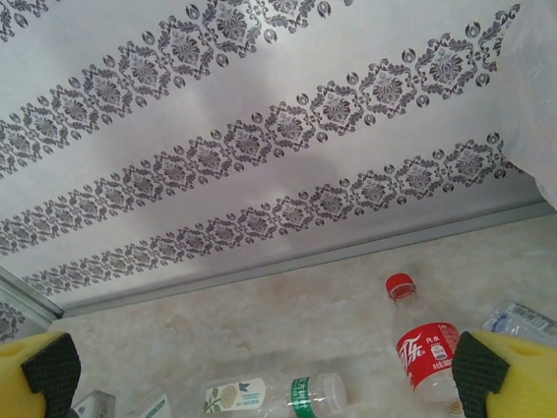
> Depth reading at the patterned back wall at (196, 112)?
A: 18.4 in
B: 12.5 in
C: 26.9 in
D: 8.6 in
A
> What depth would a depth sensor at the camera report for the point at (76, 48)?
A: 7.8 in
B: 3.7 in
C: 1.7 in
D: 16.7 in
D
> is the point at (320, 381) closer than 9.8 in to the camera
A: No
B: Yes
A
> Find the depth of the point at (86, 53).
A: 16.8 in
B: 36.0 in
C: 52.7 in
D: 24.6 in
A
> Please tell me the depth of the point at (2, 311) as seen from the camera.
A: 30.2 in
B: 17.3 in
C: 5.7 in
D: 9.9 in
A
> I'm wondering how far the patterned back wall at (196, 112) is from the point at (76, 48).
A: 5.9 in
B: 10.7 in
C: 3.3 in
A
